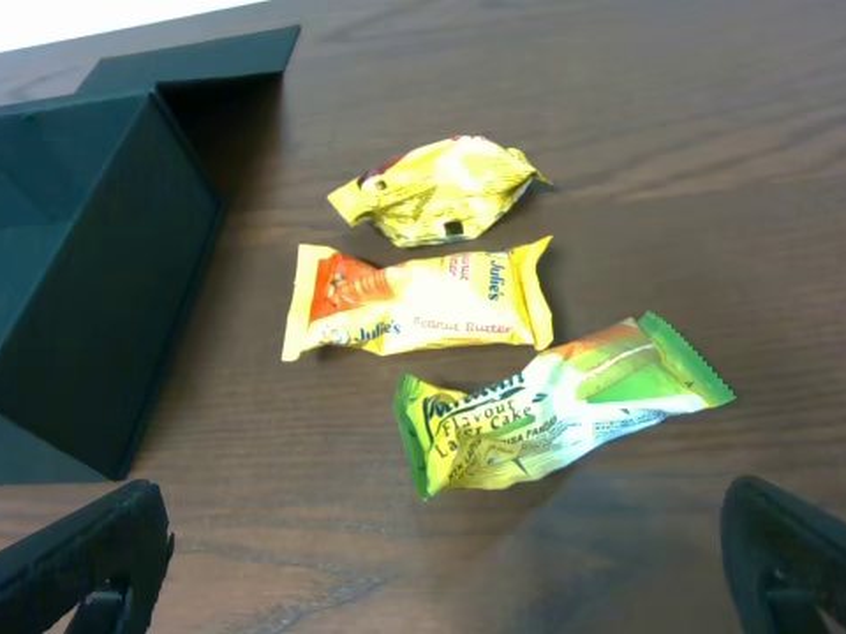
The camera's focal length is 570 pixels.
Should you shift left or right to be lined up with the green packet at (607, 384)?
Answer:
Right.
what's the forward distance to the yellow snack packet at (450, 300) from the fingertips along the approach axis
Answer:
16.1cm.
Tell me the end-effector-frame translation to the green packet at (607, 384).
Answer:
6.2cm to the right, 3.9cm down, 10.8cm forward.
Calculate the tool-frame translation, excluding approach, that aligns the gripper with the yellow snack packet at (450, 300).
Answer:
0.6cm to the right, 2.8cm down.
